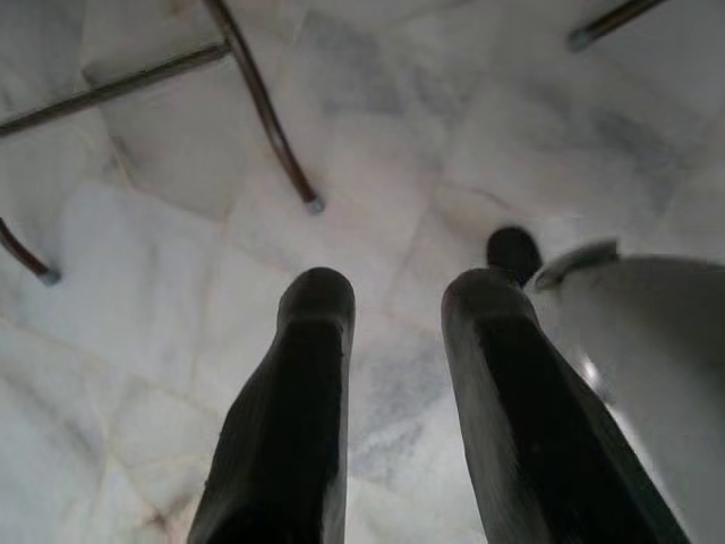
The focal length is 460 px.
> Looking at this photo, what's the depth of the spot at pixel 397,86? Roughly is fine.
Estimated at 61 centimeters.
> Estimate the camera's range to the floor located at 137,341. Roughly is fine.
It's about 70 centimeters away.
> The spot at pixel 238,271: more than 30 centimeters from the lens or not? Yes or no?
yes
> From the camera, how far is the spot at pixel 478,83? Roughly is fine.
It's 59 centimeters away.
